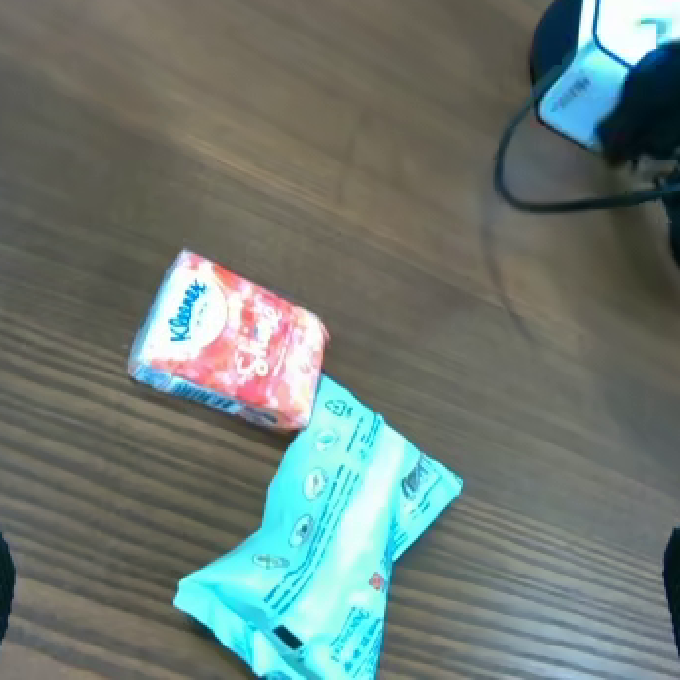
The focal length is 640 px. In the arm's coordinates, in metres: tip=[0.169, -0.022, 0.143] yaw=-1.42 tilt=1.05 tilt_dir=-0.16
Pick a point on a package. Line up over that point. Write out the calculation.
Package: pixel (229, 343)
Where the gripper would land: (115, 626)
Error right in the image: about 0.019 m
Error up in the image: about 0.100 m
Image right, in the arm's axes = (cos(yaw), sin(yaw)) = (cos(-1.42), sin(-1.42)) = (0.150, -0.989)
Image up, in the arm's axes = (-sin(yaw), cos(yaw)) = (0.989, 0.150)
Move = error right * image right + error up * image up = 0.019 * (0.150, -0.989) + 0.100 * (0.989, 0.150) = (0.102, -0.004) m
Target = tip + move = (0.169, -0.022) + (0.102, -0.004) = (0.271, -0.026) m
Length of the move = sqrt(0.102^2 + (-0.004)^2) = 0.102 m
Lined up already (within 0.02 m)? 0.102 >= 0.02, so no
